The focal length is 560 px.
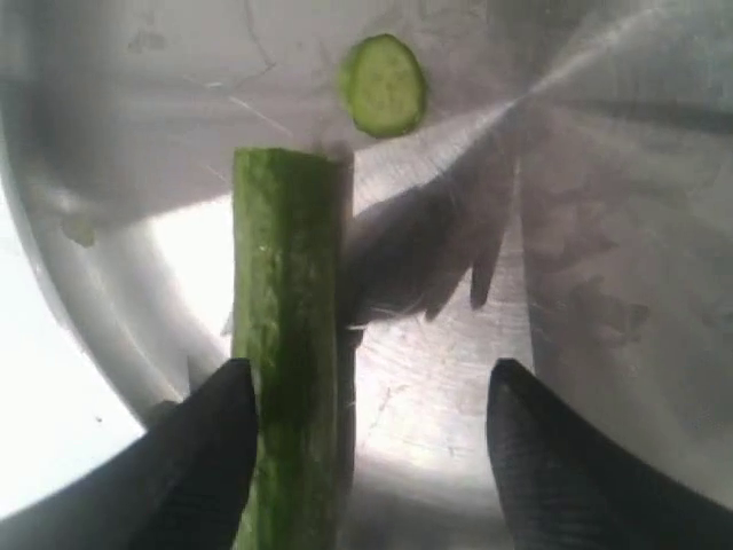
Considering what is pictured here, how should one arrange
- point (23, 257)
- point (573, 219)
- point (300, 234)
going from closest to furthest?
1. point (300, 234)
2. point (573, 219)
3. point (23, 257)

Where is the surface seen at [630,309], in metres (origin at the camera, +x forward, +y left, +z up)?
(0.147, -0.069, -0.016)

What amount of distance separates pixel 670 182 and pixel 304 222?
0.093 meters

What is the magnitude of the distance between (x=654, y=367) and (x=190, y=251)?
0.129m

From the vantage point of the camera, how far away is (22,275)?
17.3 cm

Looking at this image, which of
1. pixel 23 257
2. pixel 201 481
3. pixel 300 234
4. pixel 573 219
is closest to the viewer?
pixel 201 481

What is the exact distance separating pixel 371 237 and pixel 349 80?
0.136 feet

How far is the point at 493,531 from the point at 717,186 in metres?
0.105

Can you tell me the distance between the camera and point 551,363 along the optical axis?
0.151 meters

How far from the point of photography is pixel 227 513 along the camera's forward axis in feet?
0.322

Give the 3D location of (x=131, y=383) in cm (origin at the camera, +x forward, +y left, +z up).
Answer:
(16.8, 6.9, -3.9)

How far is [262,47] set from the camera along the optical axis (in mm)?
152

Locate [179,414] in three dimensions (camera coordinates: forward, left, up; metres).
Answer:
(0.092, 0.030, -0.027)

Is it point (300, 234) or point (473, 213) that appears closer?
point (300, 234)

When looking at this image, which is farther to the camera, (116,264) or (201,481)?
(116,264)

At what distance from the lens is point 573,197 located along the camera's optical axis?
0.482ft

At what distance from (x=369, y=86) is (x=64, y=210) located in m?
0.092

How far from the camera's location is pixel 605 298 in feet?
0.485

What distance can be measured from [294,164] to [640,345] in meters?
0.100

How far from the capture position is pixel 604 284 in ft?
0.483

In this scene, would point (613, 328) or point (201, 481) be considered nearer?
point (201, 481)

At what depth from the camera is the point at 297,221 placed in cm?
12.4

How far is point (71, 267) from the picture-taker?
0.531ft
